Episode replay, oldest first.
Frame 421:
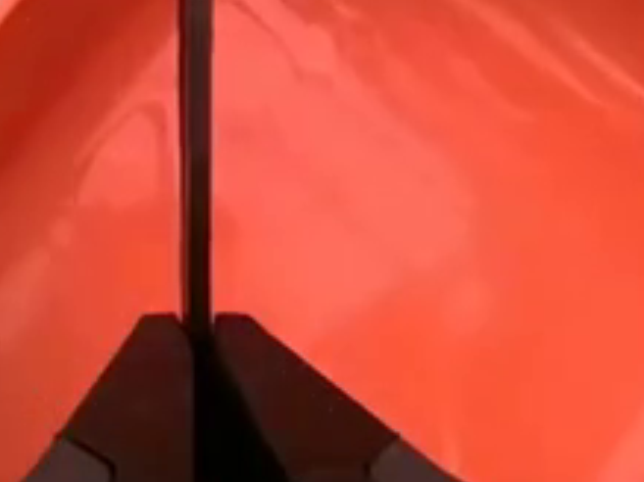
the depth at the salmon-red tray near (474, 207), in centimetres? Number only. 18.0
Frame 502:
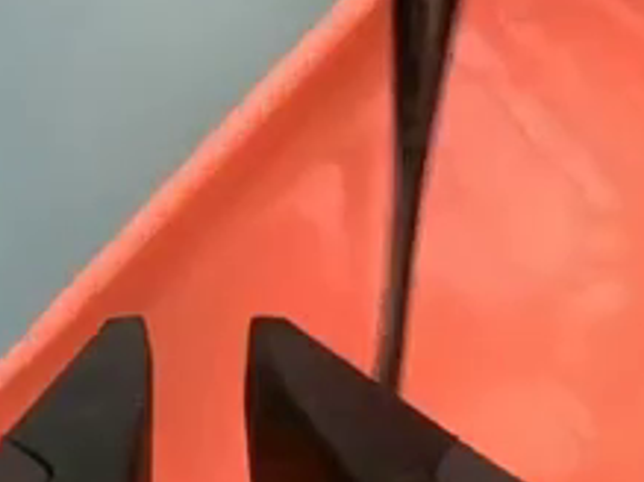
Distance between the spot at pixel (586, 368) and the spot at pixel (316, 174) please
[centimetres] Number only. 7.5
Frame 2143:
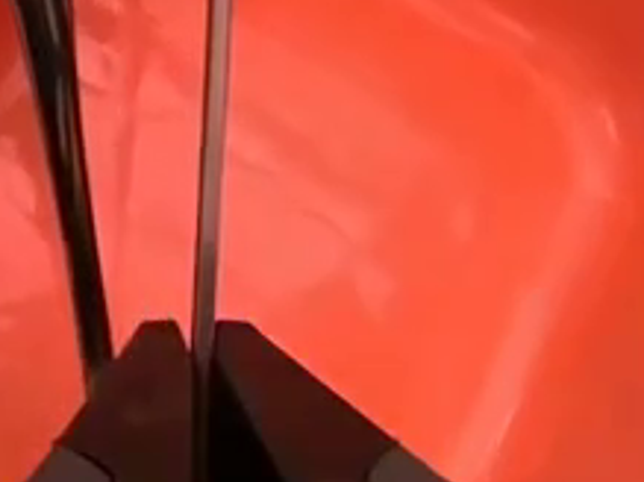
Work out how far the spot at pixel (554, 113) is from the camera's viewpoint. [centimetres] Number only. 20.5
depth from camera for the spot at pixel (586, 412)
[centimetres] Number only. 19.2
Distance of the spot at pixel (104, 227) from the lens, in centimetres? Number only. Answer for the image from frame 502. 22.5
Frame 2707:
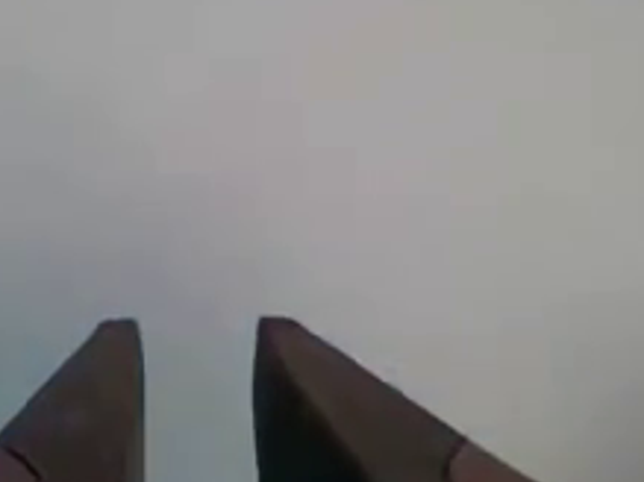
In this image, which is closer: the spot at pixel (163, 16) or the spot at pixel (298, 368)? spot at pixel (298, 368)
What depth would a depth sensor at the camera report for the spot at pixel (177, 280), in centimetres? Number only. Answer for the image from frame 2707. 22.4
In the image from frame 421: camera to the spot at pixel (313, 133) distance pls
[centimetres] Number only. 17.4
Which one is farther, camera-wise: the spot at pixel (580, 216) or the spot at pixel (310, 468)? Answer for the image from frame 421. spot at pixel (580, 216)
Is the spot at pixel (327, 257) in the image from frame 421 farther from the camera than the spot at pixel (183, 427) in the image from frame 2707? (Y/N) N.
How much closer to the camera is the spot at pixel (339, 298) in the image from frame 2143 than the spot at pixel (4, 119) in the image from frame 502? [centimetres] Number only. 3.5
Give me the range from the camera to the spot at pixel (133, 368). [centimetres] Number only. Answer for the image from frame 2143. 8.4
